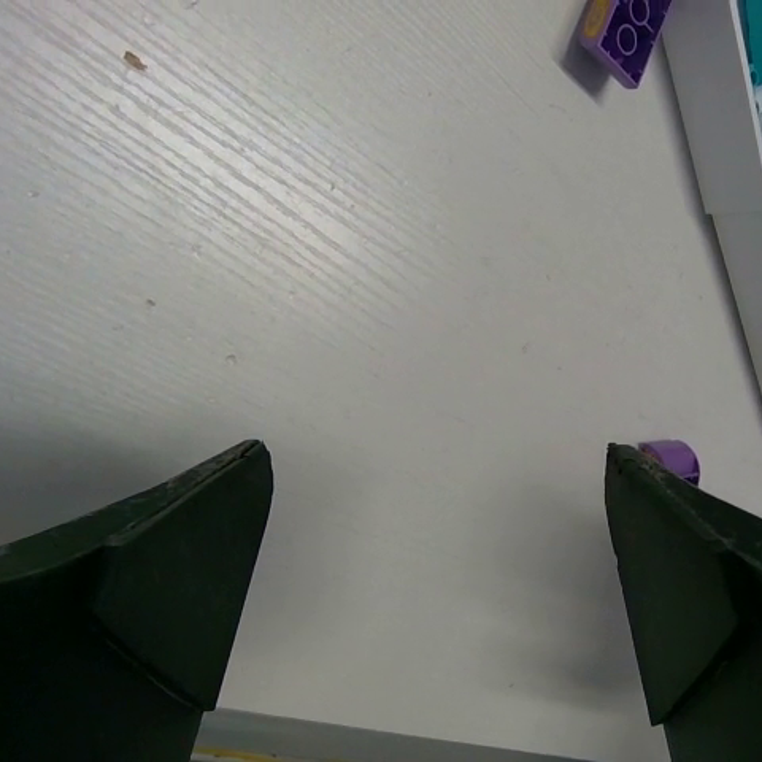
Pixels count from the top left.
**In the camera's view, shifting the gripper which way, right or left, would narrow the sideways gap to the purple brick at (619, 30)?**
right

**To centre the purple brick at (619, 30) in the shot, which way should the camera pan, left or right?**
right

